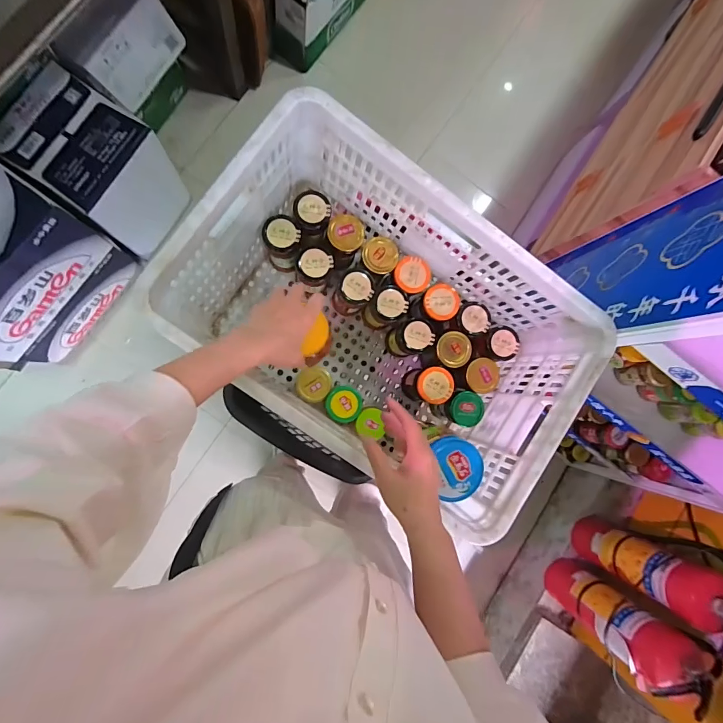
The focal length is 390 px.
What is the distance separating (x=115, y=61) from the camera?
0.940 metres

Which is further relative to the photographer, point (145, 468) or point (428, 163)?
point (428, 163)

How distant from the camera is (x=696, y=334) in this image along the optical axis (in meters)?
0.460

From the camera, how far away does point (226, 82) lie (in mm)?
1176

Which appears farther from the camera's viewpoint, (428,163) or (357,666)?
(428,163)

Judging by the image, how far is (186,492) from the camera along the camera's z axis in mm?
1172

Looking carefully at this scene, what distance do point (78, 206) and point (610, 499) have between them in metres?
1.635

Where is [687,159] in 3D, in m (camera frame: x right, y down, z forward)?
(0.541, -0.335, 0.643)

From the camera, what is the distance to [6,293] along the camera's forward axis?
79.5cm

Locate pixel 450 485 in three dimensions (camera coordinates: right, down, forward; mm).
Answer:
(137, 190, 596)

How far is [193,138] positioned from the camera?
1297 millimetres

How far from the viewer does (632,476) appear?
1.058m

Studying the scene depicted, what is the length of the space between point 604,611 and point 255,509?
98.3 cm

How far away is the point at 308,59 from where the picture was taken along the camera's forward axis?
51.27 inches

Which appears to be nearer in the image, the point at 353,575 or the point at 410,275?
the point at 353,575

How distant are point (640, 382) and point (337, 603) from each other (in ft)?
2.705

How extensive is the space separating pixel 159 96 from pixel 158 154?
360mm

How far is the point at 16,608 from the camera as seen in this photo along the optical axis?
15.0cm

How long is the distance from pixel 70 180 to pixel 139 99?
34.1 cm

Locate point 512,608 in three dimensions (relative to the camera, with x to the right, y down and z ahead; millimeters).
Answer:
(477, 779, 1224)

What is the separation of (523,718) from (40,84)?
136.1 cm

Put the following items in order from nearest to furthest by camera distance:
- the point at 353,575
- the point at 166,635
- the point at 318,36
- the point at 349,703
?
the point at 166,635, the point at 349,703, the point at 353,575, the point at 318,36

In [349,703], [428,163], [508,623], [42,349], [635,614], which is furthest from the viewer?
[428,163]
